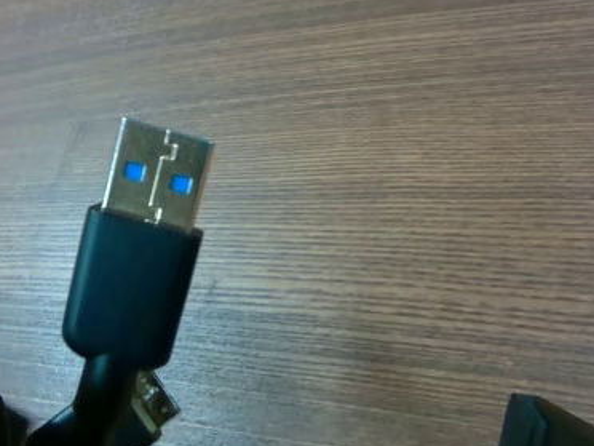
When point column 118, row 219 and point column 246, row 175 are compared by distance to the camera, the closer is point column 118, row 219.
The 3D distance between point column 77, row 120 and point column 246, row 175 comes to 4.6 inches.
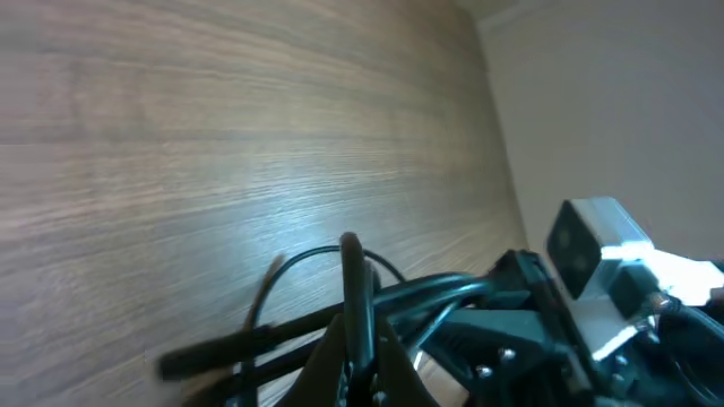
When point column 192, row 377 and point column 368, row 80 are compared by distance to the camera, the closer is point column 192, row 377.
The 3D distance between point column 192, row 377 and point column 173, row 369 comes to 0.6 inches.
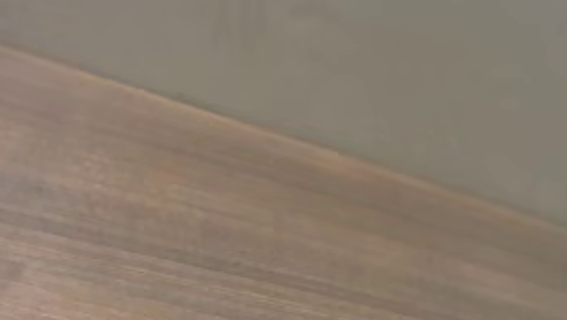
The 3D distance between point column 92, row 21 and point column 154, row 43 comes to 2.2 inches.
